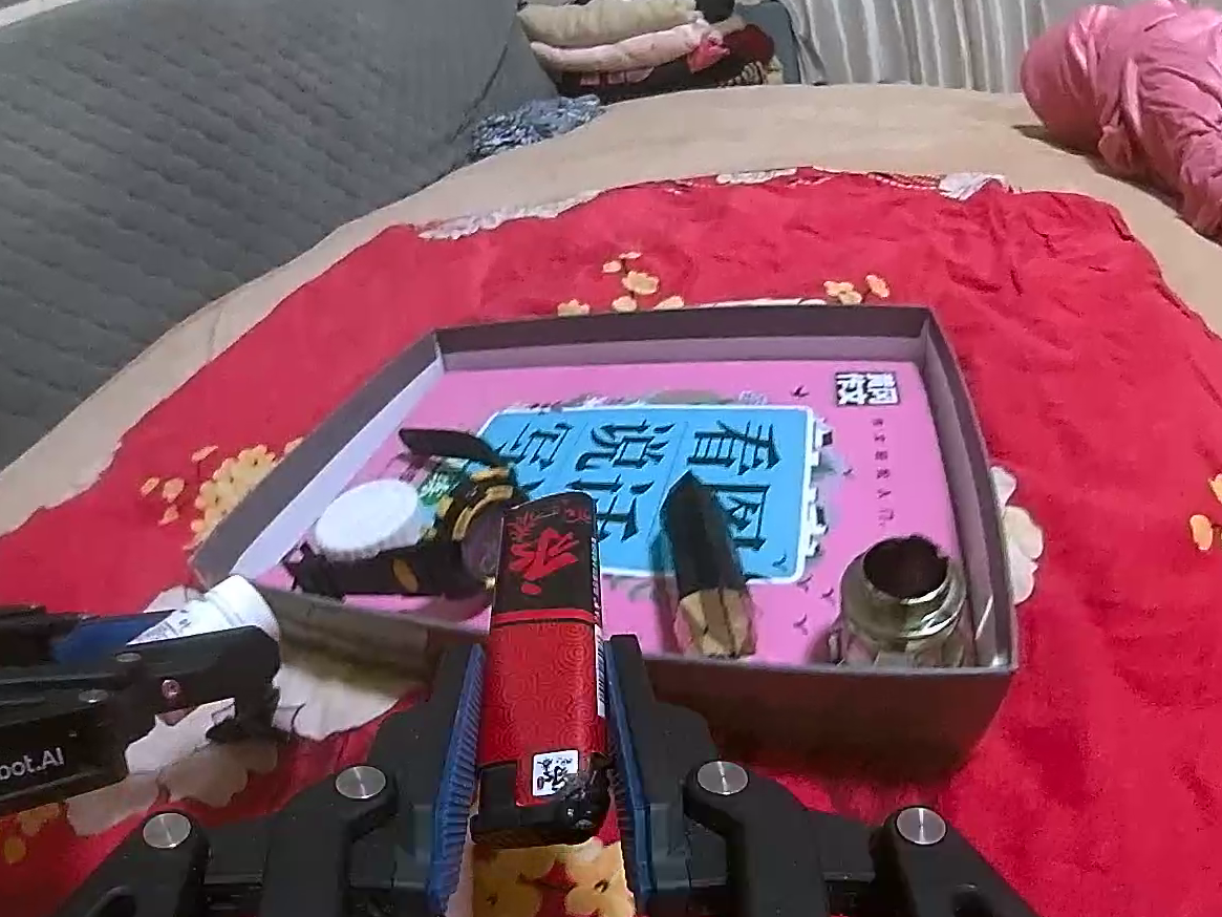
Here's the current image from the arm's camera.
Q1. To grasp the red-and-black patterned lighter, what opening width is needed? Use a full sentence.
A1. The real width of the red-and-black patterned lighter is roughly 2.1 centimeters.

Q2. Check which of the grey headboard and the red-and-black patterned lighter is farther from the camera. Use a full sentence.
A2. Seen from the camera, of the grey headboard and the red-and-black patterned lighter the further one is the grey headboard.

